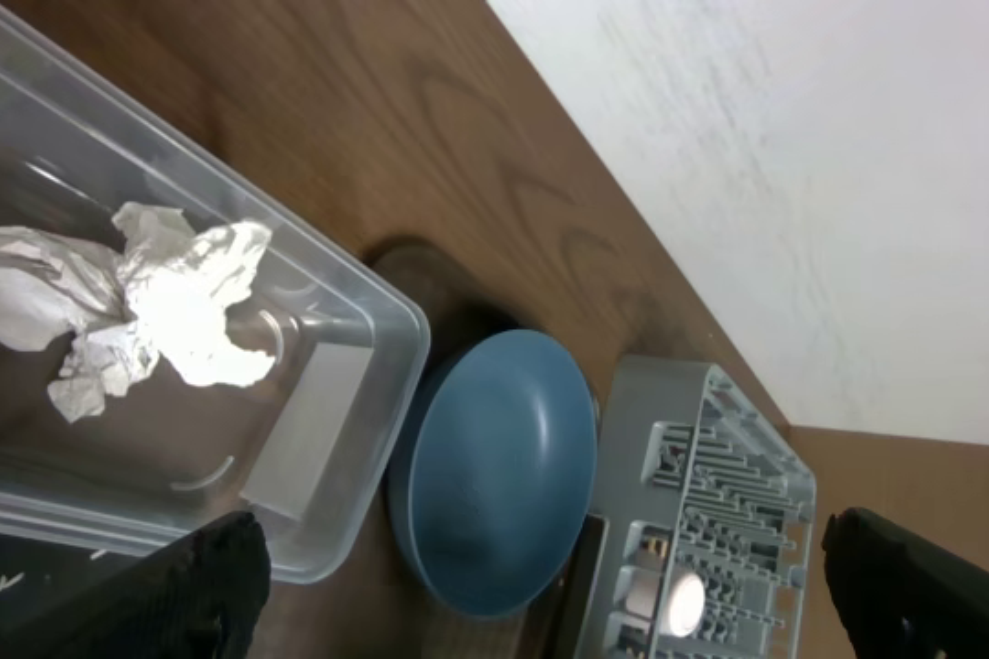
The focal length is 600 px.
Gripper needs to go left or right to reach the white tissue at 44,284?

Left

Would the gripper have to move left or right to meet the light-blue bowl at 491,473?

Left

What is the depth gap between the gripper fingertips and the white tissue at 44,284, along the approach direction only?

0.135 m

